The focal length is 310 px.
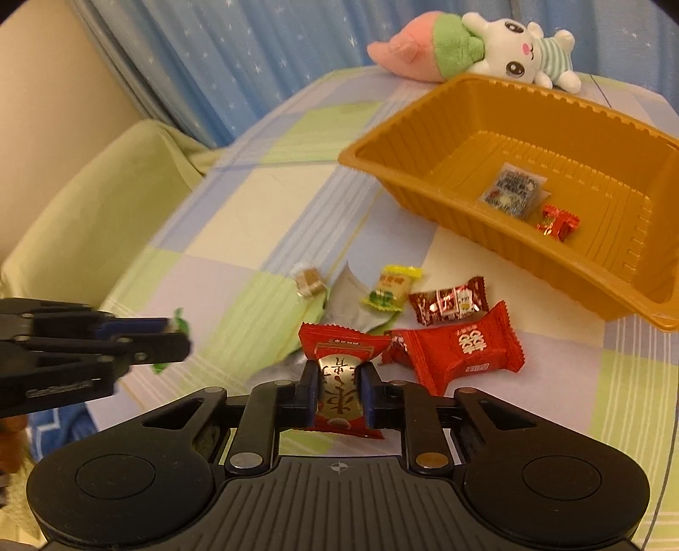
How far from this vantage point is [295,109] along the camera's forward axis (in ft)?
1.802

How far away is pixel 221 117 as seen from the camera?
1.058 metres

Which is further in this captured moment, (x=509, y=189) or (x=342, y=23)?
(x=342, y=23)

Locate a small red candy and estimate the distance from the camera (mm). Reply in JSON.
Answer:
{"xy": [557, 223], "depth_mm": 191}

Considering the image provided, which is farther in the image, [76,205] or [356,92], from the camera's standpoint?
[76,205]

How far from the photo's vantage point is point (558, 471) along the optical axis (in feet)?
0.148

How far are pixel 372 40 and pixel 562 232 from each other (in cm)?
71.1

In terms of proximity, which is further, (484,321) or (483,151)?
(483,151)

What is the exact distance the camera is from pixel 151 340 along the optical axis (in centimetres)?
15.8

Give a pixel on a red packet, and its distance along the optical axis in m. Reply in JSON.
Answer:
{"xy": [463, 346], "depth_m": 0.163}

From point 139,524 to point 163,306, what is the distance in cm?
34.1

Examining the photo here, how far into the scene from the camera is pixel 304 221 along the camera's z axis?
1.054 feet

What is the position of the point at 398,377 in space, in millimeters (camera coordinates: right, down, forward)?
(38, 53, 194)

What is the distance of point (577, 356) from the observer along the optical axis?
0.155 meters

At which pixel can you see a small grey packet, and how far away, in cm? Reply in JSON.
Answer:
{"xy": [514, 191], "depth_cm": 21.6}

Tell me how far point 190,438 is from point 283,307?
0.204 m

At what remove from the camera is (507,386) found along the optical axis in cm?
16.5

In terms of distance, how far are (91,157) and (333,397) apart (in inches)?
61.58

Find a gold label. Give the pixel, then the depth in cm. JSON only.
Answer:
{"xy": [342, 382], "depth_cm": 12.9}

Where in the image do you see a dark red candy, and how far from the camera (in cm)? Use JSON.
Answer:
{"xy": [450, 301], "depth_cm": 19.4}

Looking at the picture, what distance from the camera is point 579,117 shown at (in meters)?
0.202

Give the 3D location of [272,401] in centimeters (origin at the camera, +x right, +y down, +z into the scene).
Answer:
(-1.8, 2.9, 8.2)

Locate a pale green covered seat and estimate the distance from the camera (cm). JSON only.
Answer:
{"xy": [85, 221], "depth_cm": 89.7}
